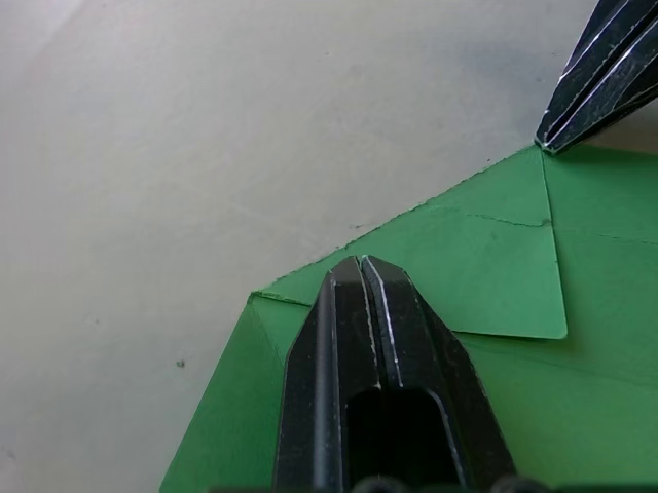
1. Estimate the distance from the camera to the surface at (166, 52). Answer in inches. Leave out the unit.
6.0
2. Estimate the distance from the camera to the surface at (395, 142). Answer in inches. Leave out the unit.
4.8
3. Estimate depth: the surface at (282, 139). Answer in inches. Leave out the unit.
5.0
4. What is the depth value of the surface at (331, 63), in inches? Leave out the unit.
5.6
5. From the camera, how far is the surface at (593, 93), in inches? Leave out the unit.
4.1
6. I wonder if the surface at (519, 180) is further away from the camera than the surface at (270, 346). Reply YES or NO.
YES
